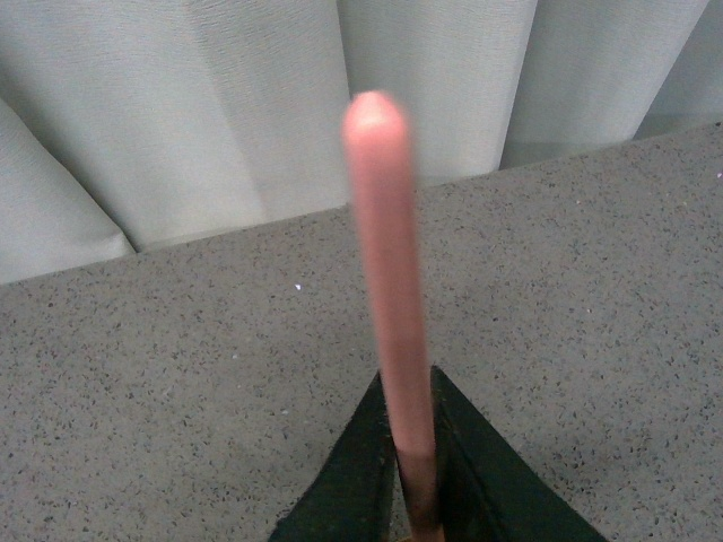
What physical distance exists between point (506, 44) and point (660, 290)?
0.564 ft

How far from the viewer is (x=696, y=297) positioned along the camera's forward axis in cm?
26.6

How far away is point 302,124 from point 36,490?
24.3 centimetres

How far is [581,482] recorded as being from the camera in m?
0.219

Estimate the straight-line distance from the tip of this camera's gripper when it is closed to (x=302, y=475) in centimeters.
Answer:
15.6

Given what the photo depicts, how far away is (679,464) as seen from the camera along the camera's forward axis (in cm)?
22.0

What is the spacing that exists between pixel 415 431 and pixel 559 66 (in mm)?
331

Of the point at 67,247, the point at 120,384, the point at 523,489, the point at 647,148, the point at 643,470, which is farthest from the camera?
the point at 647,148

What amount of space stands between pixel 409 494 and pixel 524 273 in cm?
22.4

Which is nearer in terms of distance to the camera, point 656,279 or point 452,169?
point 656,279

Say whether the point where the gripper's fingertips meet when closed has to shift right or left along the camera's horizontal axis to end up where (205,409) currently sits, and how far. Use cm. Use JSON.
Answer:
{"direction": "left", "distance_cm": 9.5}

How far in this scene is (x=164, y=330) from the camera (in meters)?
0.277

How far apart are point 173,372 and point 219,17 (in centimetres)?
18.9

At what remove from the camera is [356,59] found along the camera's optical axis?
0.876ft

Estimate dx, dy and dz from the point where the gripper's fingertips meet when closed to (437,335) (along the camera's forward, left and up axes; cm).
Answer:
(16.3, -3.7, -1.2)

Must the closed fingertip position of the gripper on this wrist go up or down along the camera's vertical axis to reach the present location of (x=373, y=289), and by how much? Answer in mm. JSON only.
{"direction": "up", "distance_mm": 21}

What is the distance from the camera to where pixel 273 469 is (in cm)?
23.1

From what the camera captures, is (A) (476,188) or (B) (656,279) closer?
(B) (656,279)

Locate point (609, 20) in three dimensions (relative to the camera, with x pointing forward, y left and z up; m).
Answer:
(0.285, -0.158, 0.164)

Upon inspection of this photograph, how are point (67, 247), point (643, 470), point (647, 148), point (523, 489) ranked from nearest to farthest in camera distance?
point (523, 489), point (643, 470), point (67, 247), point (647, 148)

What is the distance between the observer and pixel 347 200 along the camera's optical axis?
0.323 metres

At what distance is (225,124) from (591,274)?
0.234 metres

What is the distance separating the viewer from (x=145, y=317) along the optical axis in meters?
0.283

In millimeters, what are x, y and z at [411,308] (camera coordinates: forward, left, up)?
(65, -7, -5)

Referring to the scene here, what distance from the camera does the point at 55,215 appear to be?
0.889 feet

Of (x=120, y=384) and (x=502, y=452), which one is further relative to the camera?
(x=120, y=384)

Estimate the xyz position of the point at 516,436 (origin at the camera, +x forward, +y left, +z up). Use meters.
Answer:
(0.232, -0.080, -0.083)
